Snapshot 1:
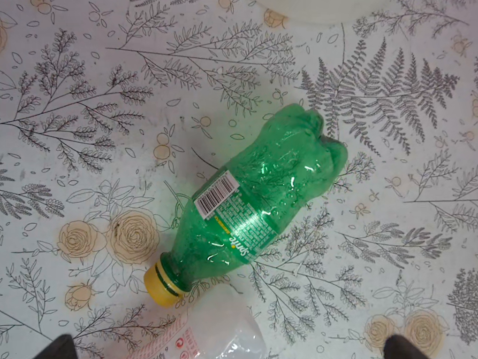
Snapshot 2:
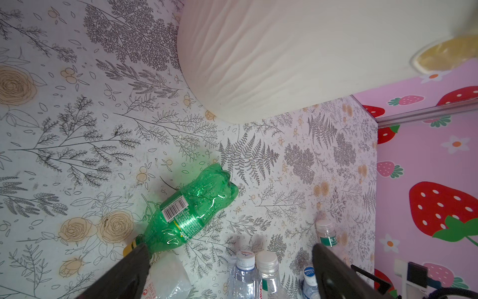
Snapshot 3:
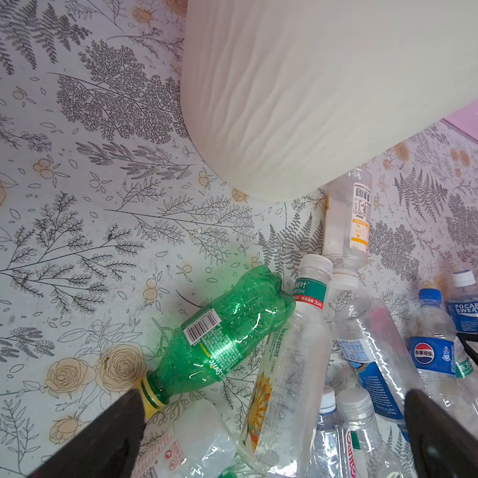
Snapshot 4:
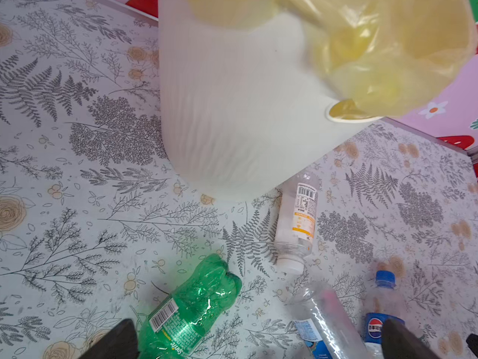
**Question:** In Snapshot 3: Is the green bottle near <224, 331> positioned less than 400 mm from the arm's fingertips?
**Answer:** yes

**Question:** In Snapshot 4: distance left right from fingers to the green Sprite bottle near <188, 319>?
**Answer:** 76 mm to the left

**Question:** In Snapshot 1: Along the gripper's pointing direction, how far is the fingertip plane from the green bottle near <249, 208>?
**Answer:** 107 mm

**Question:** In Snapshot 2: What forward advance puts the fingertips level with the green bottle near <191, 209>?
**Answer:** 102 mm

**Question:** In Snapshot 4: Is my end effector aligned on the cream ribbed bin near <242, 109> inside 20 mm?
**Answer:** no

